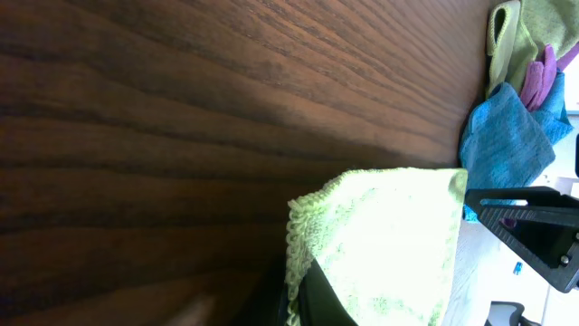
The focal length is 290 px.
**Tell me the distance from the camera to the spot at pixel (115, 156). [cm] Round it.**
Around 7 cm.

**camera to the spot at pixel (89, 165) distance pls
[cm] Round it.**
Around 6 cm.

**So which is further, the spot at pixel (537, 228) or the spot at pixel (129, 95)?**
The spot at pixel (537, 228).

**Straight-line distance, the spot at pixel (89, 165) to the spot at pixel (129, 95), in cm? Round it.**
Around 2 cm.

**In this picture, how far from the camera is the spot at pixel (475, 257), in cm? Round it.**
Around 49 cm.

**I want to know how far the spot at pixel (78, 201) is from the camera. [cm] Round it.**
Around 6 cm.

